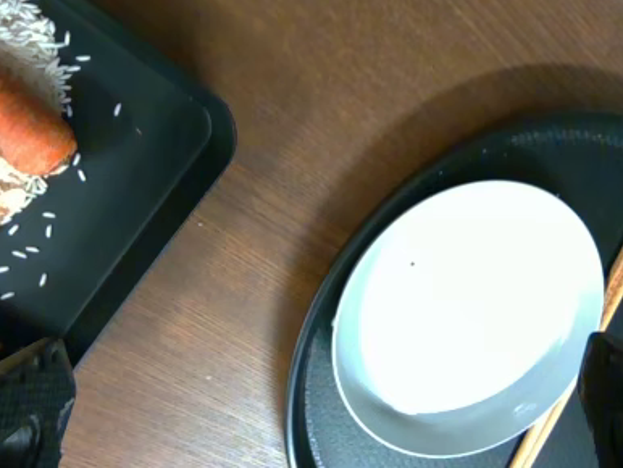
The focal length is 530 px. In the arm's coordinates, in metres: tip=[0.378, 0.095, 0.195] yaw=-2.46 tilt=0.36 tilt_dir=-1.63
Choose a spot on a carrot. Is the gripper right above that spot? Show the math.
Carrot: at (12, 118)
Where the gripper would land: (237, 171)
Gap right in the picture ≈ -0.099 m
Gap up in the picture ≈ 0.034 m
Picture right, in the arm's axes = (cos(yaw), sin(yaw)) = (cos(-2.46), sin(-2.46)) = (-0.777, -0.630)
Picture up, in the arm's axes = (-sin(yaw), cos(yaw)) = (0.630, -0.777)
Move = gap right × picture right + gap up × picture up = -0.099 × (-0.777, -0.630) + 0.034 × (0.630, -0.777) = (0.098, 0.036) m
Target = tip + move = (0.378, 0.095) + (0.098, 0.036) = (0.476, 0.131) m
Distance to move = √(0.098² + 0.036²) = 0.104 m
Lined up (within 0.02 m)? 0.104 ≥ 0.02, so no
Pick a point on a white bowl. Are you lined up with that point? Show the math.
White bowl: at (470, 307)
Where the gripper would land: (237, 171)
Gap right in the picture ≈ 0.148 m
Gap up in the picture ≈ -0.096 m
Picture right, in the arm's axes = (cos(yaw), sin(yaw)) = (cos(-2.46), sin(-2.46)) = (-0.777, -0.630)
Picture up, in the arm's axes = (-sin(yaw), cos(yaw)) = (0.630, -0.777)
Move = gap right × picture right + gap up × picture up = 0.148 × (-0.777, -0.630) + (-0.096) × (0.630, -0.777) = (-0.175, -0.019) m
Target = tip + move = (0.378, 0.095) + (-0.175, -0.019) = (0.203, 0.076) m
Distance to move = √((-0.175)² + (-0.019)²) = 0.176 m
Lined up (within 0.02 m)? 0.176 ≥ 0.02, so no
